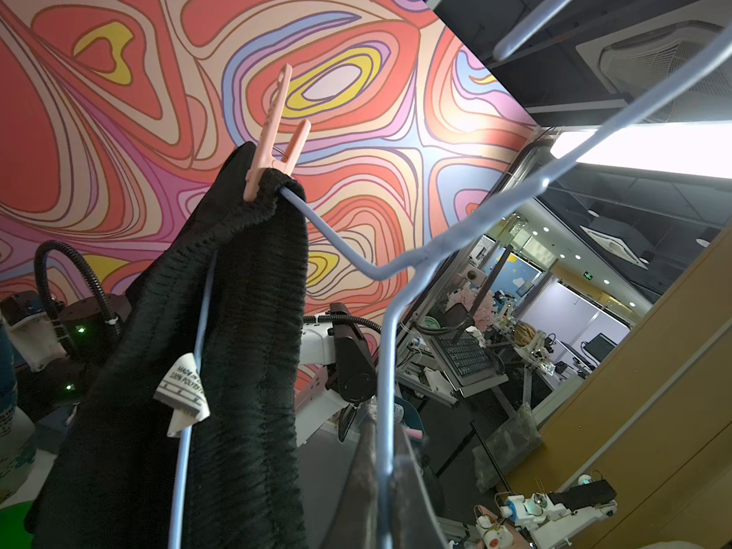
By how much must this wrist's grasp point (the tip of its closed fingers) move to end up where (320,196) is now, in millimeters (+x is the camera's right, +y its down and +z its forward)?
(-104, -213, 592)

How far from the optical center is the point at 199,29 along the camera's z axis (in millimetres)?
559

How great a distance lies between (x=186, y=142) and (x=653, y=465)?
97.80 inches

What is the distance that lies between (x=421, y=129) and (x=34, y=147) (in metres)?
0.75

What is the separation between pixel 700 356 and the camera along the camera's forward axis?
1623 millimetres

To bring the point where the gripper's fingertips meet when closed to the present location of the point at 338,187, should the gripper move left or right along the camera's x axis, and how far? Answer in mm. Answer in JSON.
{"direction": "left", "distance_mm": 64}

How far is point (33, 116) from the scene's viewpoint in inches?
23.07

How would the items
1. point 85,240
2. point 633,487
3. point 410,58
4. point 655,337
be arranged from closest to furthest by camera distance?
point 410,58
point 85,240
point 633,487
point 655,337

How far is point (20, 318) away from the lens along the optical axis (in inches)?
15.67

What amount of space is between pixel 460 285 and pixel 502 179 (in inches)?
10.45

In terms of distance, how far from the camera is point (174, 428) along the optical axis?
12.6 cm

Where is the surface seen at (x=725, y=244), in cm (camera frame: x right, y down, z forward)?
(213.5, -16.9, 171.6)

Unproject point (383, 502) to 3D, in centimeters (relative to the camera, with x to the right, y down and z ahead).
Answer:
(0.4, 4.7, 6.8)

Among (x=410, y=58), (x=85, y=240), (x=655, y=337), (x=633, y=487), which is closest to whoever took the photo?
(x=410, y=58)

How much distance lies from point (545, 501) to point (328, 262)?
720 millimetres

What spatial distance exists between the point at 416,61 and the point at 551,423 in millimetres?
2448

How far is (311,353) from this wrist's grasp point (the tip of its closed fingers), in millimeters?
387

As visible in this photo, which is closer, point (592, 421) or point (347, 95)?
point (347, 95)

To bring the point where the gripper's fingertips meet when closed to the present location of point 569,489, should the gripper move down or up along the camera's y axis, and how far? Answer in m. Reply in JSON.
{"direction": "down", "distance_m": 0.437}

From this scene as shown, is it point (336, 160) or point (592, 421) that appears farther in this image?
point (592, 421)

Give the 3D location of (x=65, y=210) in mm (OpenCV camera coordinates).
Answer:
(-608, -122, 646)

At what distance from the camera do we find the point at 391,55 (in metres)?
0.60

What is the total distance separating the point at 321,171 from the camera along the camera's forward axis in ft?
2.20

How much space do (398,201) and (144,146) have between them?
1.722 feet

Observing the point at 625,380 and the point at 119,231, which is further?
the point at 625,380

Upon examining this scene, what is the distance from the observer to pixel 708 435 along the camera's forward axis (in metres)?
1.49

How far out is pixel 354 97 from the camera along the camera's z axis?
0.62 metres
